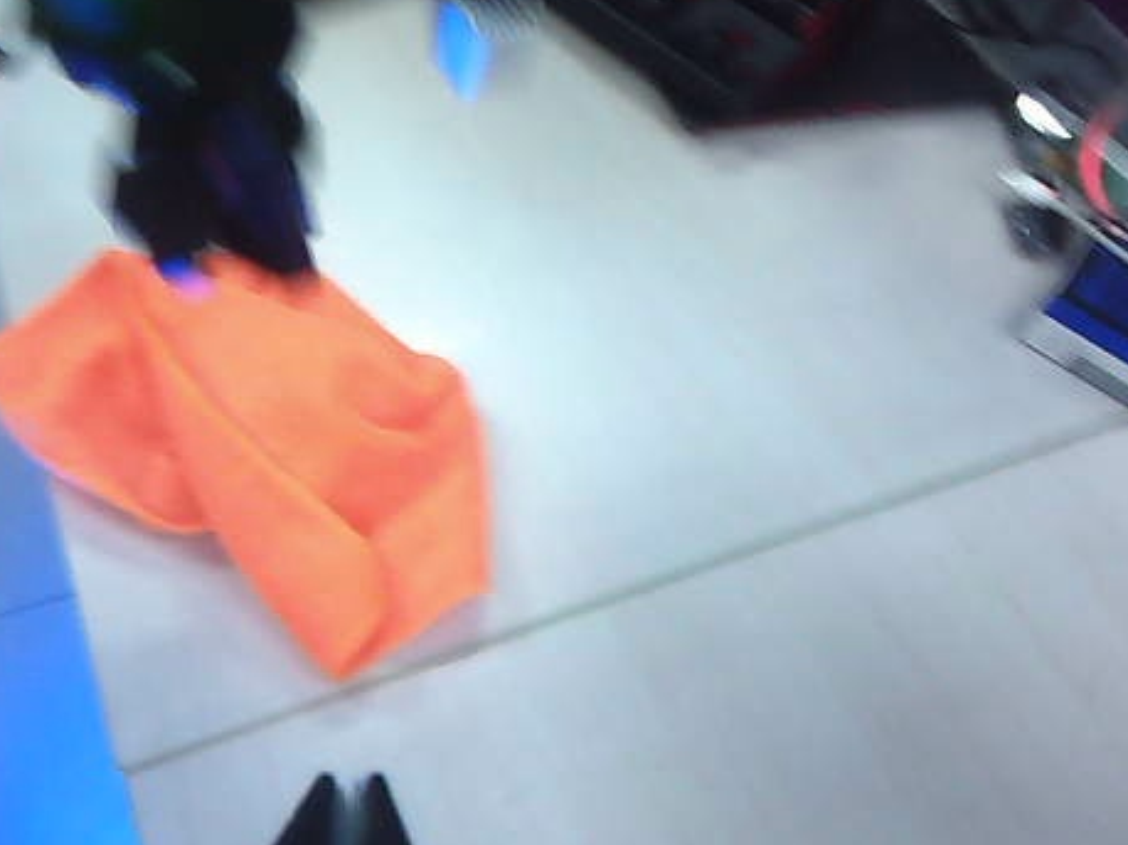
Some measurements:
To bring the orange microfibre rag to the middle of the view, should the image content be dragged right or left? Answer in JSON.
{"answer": "right"}

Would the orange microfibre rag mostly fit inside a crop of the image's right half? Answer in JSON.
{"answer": "no"}

